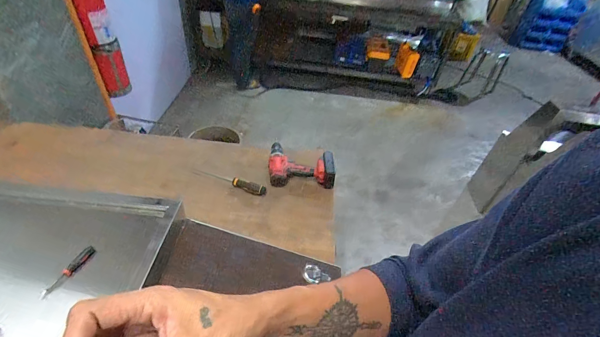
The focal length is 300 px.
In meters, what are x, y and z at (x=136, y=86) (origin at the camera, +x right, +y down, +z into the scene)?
(-0.905, -0.453, 1.663)

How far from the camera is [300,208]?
89.1 cm

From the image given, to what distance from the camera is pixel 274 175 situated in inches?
36.05

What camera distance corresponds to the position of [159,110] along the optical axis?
1.82 m

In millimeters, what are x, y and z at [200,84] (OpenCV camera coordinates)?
(-579, -487, 1746)

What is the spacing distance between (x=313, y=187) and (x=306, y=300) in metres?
0.65

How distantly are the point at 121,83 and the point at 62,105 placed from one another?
48.8 centimetres

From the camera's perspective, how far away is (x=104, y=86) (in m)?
1.47

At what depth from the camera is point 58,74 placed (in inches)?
45.57

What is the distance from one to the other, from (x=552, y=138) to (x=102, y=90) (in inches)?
92.52

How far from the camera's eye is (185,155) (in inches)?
37.32

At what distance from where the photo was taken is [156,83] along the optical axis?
1.69 metres

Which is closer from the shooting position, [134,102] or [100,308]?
[100,308]

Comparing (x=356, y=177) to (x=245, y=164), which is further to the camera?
(x=356, y=177)

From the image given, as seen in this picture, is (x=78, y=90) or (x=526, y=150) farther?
(x=526, y=150)

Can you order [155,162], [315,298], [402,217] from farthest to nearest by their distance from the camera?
1. [402,217]
2. [155,162]
3. [315,298]

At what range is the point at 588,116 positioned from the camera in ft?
5.19

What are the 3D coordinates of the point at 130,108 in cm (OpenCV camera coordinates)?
(-96.1, -34.1, 170.1)

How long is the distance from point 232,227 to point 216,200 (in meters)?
0.11

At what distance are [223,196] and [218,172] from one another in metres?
0.09

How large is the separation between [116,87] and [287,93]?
4.625ft

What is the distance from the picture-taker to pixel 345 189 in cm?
188.6

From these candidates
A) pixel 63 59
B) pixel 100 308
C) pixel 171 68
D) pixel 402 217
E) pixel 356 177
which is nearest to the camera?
pixel 100 308
